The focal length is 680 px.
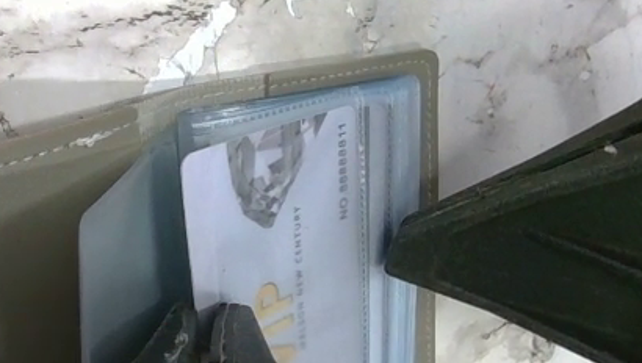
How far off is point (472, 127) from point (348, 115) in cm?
6.4

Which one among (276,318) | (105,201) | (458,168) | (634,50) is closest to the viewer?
(105,201)

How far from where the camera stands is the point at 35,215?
5.25 inches

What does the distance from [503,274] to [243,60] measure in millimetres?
81

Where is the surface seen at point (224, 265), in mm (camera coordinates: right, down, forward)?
(-22, 19, 149)

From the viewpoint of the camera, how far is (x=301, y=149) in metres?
0.162

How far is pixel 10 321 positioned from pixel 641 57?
24.8 centimetres

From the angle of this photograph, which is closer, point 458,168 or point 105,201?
point 105,201

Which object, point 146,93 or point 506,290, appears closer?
point 146,93

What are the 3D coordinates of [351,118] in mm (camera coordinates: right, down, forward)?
(7, -15, 172)

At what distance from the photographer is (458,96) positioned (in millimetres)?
213

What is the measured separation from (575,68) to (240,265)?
0.157 meters

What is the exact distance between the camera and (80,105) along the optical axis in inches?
5.44

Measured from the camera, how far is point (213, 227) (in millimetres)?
146

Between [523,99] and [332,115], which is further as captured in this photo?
[523,99]

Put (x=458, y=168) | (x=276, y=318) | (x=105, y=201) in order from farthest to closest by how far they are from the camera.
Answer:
(x=458, y=168), (x=276, y=318), (x=105, y=201)

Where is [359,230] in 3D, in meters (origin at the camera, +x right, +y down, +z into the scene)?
(0.009, 0.013, 0.180)

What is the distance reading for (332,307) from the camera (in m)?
0.177

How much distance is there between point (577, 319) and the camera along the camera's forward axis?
6.51 inches

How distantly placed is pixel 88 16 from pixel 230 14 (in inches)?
1.35

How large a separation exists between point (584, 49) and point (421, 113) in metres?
0.090

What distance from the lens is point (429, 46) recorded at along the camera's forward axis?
0.202 metres

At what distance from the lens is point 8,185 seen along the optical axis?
5.09 inches
